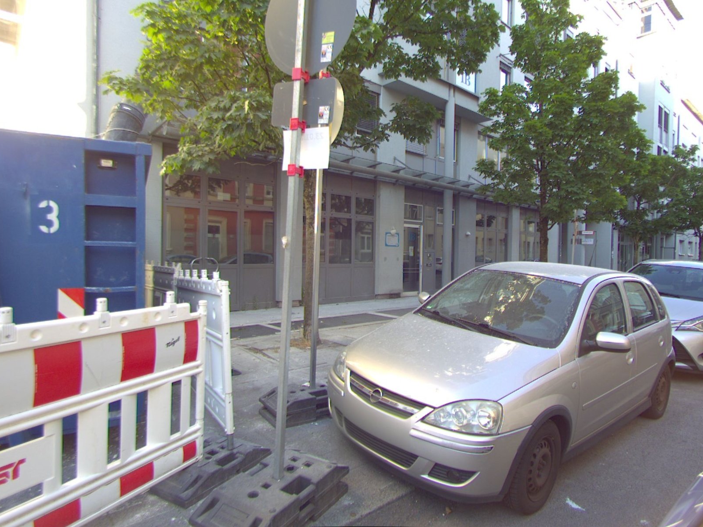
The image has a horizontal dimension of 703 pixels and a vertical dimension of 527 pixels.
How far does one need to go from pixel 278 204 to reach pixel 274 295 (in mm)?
2161

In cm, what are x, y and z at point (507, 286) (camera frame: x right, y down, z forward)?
(137, 19, 378)

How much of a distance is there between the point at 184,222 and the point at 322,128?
24.4 m

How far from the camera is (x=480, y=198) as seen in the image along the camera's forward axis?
16.6m

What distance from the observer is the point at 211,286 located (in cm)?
976

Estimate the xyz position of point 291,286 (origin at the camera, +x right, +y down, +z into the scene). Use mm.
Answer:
(-315, 118, 2334)

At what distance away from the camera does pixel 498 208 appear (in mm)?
17479

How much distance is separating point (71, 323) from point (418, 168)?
12562mm

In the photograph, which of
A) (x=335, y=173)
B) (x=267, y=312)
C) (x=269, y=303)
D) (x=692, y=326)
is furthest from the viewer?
(x=335, y=173)

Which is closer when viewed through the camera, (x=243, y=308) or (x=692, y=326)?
(x=692, y=326)

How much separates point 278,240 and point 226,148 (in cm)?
473

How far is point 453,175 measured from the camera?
14.0 metres

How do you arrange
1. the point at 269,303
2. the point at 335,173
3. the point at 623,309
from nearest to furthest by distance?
the point at 623,309 < the point at 269,303 < the point at 335,173

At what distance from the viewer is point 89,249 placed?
10.2ft

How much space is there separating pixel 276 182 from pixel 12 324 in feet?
27.2

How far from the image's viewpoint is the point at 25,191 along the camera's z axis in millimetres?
2791

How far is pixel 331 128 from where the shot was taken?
2.34m

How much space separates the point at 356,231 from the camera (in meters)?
13.9

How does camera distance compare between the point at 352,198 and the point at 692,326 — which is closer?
the point at 692,326

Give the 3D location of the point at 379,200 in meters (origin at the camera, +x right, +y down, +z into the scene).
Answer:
(0.84, -1.79, 12.93)

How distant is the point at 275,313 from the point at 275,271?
1375 millimetres

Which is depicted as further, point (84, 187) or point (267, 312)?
point (267, 312)

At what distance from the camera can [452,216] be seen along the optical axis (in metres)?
14.1
